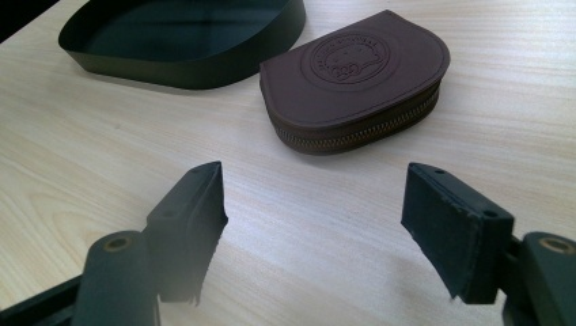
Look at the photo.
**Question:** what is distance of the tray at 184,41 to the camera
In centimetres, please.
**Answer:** 29.9

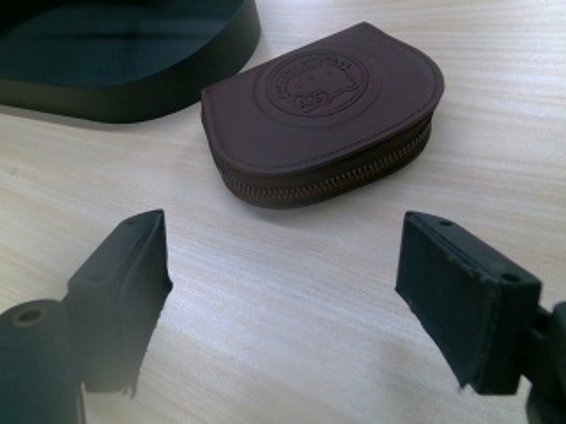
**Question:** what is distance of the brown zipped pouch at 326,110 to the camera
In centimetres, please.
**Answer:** 17.3

